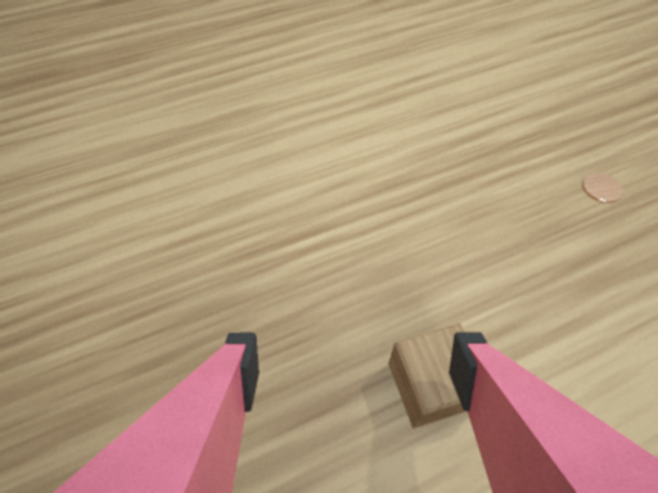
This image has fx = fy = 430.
Q1. distance camera the coin at pixel (602, 188)
A1. approx. 25.0 cm

Q2. Camera distance of the cube at pixel (426, 375)?
A2. approx. 16.5 cm

Q3. depth of pixel (309, 170) relative to pixel (527, 358), how much more
A3. approx. 6.7 cm

Q4. Range to pixel (582, 256)?
A4. approx. 22.7 cm

